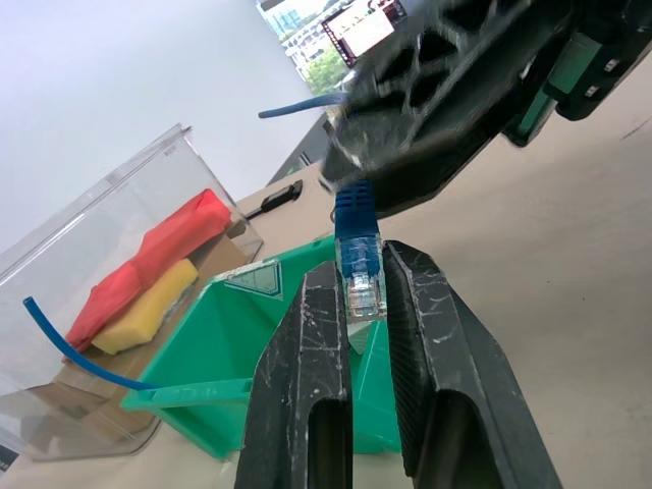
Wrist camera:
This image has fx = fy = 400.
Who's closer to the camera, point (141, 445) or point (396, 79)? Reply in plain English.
Of point (141, 445) and point (396, 79), the one in front from the camera's view is point (396, 79).
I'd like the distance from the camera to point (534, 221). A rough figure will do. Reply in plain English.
The z-distance from the camera to point (534, 221) is 0.27 m.
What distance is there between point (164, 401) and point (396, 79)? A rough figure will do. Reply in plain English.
The vector from point (164, 401) to point (396, 79) has a length of 0.23 m.
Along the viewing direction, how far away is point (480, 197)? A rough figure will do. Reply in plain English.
Point (480, 197) is at a depth of 0.33 m.
